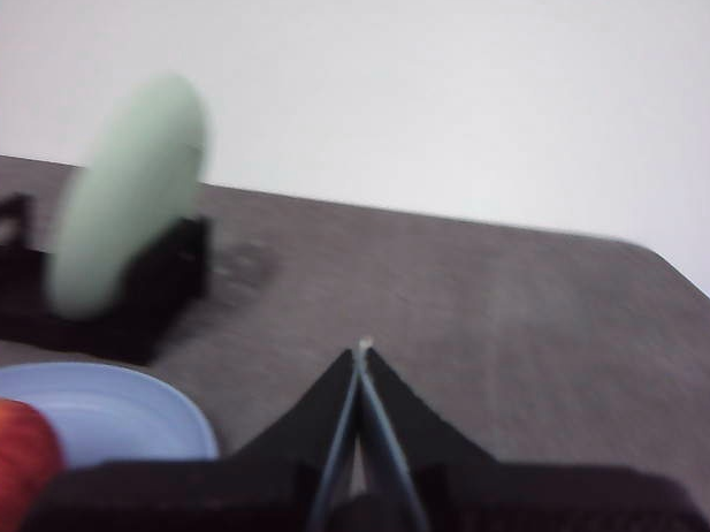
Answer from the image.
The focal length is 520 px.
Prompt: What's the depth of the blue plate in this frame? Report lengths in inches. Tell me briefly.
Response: Its depth is about 13in.

